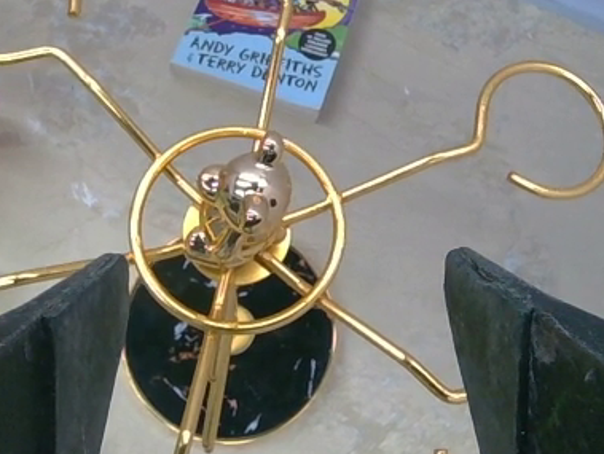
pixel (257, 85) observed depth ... 50.7 cm
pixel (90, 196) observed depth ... 48.8 cm
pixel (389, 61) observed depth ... 55.4 cm
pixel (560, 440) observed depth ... 8.9 cm
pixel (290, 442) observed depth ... 46.1 cm
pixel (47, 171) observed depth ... 48.8 cm
